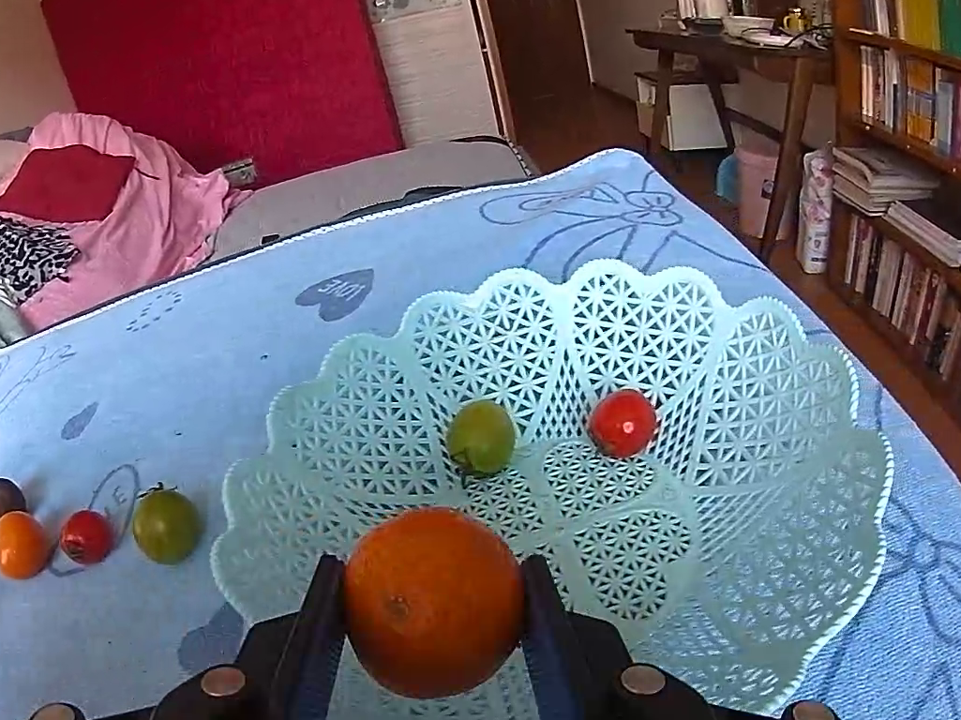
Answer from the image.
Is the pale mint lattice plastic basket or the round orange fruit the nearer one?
the round orange fruit
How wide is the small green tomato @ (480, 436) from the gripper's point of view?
~2.9 centimetres
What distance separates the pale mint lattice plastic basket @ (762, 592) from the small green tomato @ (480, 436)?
~12.4 centimetres
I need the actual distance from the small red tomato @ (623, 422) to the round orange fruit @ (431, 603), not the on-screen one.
~14.0 centimetres
